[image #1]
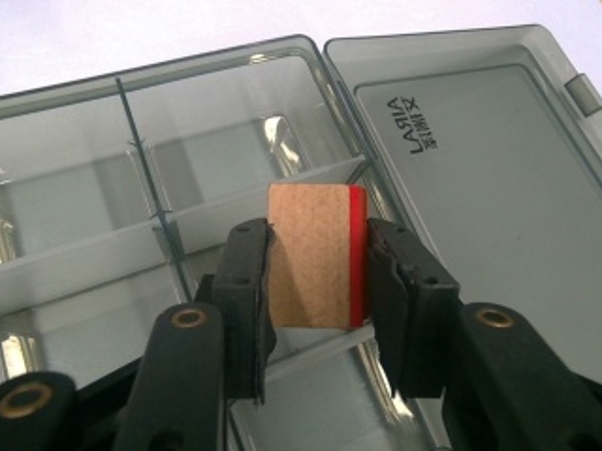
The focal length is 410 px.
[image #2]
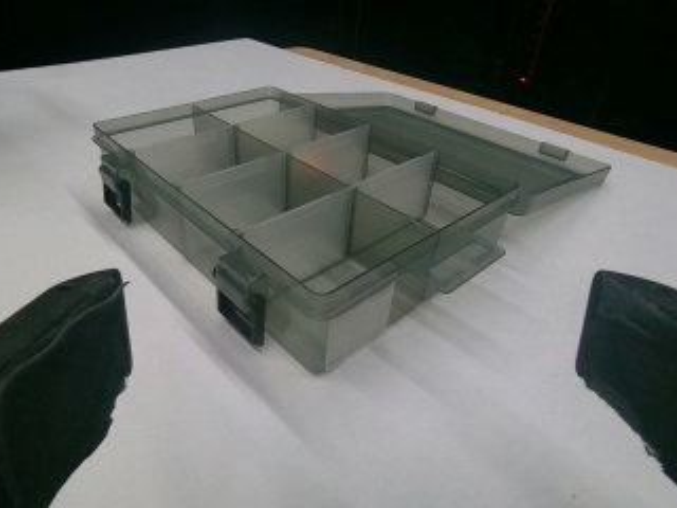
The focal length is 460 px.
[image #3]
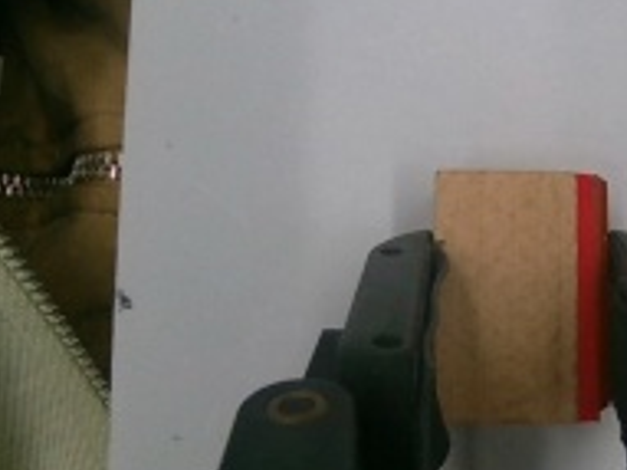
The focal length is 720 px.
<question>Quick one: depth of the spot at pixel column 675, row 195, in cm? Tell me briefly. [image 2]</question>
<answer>It's roughly 32.5cm from the lens.</answer>
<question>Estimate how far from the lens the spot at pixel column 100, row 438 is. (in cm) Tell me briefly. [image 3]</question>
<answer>Approximately 14.3cm.</answer>
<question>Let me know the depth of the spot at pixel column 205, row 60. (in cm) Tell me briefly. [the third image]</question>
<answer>Depth: 12.7cm.</answer>
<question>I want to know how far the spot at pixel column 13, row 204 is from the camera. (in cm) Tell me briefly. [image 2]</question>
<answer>The depth is 25.4cm.</answer>
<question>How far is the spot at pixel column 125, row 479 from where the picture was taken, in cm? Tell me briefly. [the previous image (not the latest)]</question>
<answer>I'd say 13.4cm.</answer>
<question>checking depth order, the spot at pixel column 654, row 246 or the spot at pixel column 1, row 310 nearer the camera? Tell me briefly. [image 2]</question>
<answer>The spot at pixel column 1, row 310 is nearer.</answer>
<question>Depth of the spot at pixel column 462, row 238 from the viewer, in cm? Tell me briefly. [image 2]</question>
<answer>I'd estimate 19.3cm.</answer>
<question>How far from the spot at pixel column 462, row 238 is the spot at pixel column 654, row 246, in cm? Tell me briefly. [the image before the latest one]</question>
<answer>Somewhere around 15.0cm.</answer>
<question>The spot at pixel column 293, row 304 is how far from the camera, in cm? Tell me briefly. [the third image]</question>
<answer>It's 12.0cm away.</answer>
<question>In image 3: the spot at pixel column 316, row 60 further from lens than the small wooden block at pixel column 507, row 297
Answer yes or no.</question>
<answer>yes</answer>
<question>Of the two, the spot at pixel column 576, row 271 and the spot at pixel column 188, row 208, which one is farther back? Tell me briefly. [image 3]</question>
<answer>The spot at pixel column 188, row 208 is farther.</answer>
